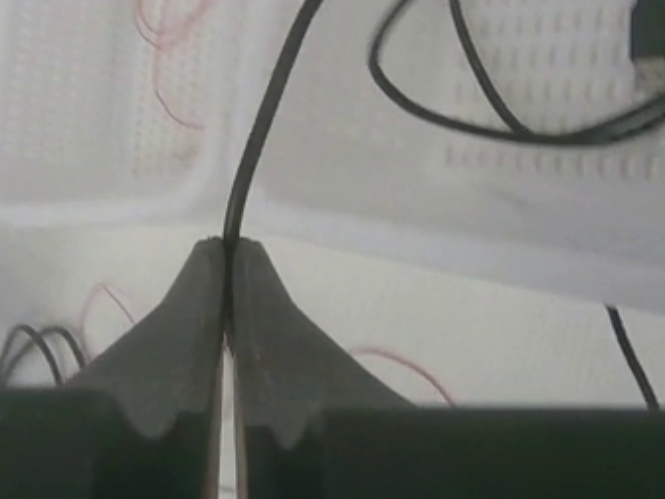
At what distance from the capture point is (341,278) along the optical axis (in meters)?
0.439

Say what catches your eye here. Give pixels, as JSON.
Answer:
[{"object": "black cable", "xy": [268, 92]}]

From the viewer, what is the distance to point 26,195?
0.530 meters

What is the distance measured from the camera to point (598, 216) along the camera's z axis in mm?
345

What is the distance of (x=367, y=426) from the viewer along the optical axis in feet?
0.114

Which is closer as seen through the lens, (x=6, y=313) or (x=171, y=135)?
(x=171, y=135)

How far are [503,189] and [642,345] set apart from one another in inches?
3.52

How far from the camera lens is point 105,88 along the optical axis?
57.5 cm

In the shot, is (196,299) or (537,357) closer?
(196,299)

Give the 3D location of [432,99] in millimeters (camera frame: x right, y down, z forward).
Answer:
(50, -77, 399)

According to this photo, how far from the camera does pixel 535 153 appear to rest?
36.3cm

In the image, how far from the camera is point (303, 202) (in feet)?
1.093

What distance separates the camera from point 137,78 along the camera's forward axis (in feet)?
1.907

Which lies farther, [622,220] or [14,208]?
[14,208]

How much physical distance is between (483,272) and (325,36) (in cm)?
15.3

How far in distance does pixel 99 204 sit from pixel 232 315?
33.7 cm

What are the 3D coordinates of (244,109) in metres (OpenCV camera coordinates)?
(-0.040, -0.064, 0.345)
